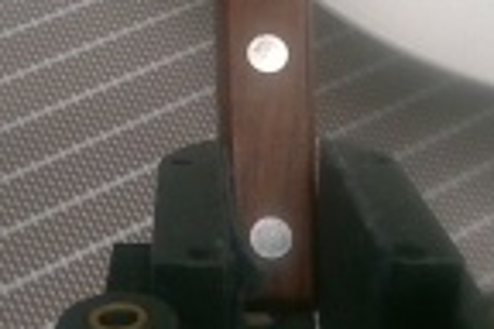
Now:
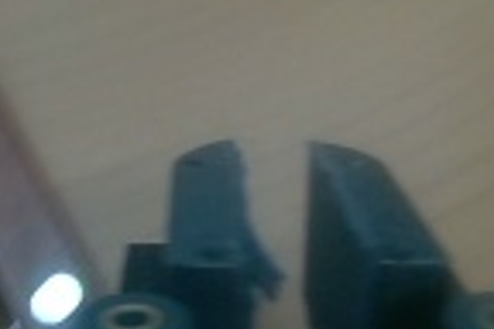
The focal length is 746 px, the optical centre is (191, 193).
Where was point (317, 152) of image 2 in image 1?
moved
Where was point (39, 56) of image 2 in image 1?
out of view
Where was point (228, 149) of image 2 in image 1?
moved
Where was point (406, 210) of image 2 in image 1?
on the gripper
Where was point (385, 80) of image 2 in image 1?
out of view
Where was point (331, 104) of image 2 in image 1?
out of view
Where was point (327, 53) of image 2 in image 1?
out of view
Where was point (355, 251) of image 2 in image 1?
on the gripper
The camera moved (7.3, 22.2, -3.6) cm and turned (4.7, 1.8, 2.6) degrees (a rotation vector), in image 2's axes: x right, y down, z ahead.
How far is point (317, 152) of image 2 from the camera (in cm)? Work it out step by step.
Same point in image 1: it moved, so can't triangulate
Depth ≈ 10.1 cm
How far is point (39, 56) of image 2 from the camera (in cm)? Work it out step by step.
Same point in image 1: out of view, so can't triangulate
Depth ≈ 14.0 cm
